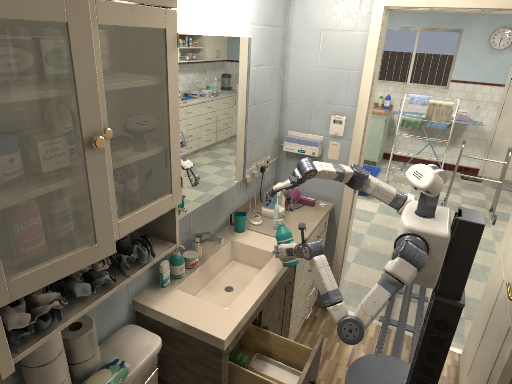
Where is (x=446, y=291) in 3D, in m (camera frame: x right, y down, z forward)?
(0.775, 0.405, 1.509)

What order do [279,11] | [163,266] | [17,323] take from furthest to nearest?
[279,11], [163,266], [17,323]

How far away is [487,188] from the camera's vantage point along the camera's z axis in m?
5.374

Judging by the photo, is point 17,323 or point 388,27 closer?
point 17,323

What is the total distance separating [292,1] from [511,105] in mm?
4759

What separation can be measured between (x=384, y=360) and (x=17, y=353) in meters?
1.812

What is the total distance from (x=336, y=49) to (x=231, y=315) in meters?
1.582

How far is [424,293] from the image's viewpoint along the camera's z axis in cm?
296.1

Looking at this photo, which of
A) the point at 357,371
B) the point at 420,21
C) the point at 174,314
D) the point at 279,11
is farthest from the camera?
the point at 420,21

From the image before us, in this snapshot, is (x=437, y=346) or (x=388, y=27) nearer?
(x=437, y=346)

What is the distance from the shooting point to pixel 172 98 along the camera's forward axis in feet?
3.598

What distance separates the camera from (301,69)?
2269mm

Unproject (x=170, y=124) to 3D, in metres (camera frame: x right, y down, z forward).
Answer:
(-0.257, -0.203, 1.115)

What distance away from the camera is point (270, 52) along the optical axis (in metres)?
2.107

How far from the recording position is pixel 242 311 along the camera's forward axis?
144.8 cm

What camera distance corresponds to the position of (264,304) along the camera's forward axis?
1663 millimetres

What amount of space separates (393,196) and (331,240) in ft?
3.001

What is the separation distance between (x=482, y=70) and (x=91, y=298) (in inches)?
241.13

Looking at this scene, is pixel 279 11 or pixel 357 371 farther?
pixel 279 11

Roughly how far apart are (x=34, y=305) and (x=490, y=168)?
6.452 meters

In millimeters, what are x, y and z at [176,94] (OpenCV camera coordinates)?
(-238, -291, 1109)

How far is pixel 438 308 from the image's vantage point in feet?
5.033

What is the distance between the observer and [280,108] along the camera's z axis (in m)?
2.414
